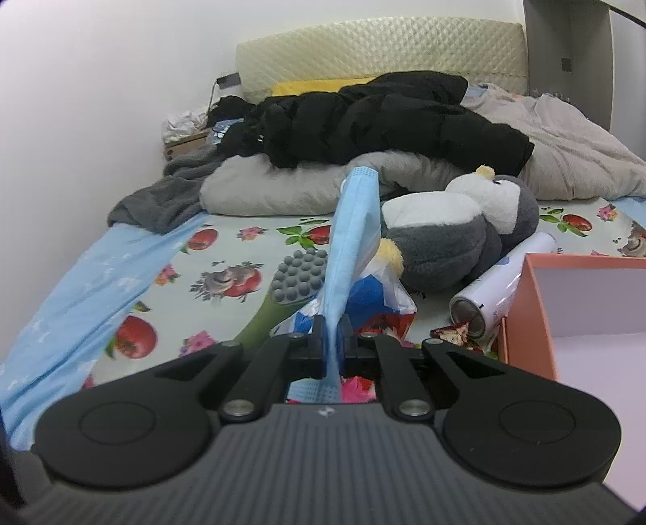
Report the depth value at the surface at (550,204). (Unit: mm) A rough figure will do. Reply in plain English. The surface at (550,204) appears at a camera distance of 500 mm.
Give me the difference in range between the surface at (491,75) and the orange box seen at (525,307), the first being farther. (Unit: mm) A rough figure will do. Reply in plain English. The additional distance from the camera to the surface at (491,75), beyond the orange box seen at (525,307), is 1166 mm.
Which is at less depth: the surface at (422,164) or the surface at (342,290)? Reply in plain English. Comparing the surface at (422,164) with the surface at (342,290), the nearer to the camera is the surface at (342,290).
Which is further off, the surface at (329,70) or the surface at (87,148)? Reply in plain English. Between the surface at (329,70) and the surface at (87,148), the object deeper in the scene is the surface at (329,70).
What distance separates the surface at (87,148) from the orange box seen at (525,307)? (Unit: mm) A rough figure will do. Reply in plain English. Taking depth into account, the surface at (87,148) and the orange box seen at (525,307) are 1679 mm apart.
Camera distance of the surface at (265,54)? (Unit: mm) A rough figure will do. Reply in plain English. In camera coordinates, the surface at (265,54) has a depth of 1546 mm.
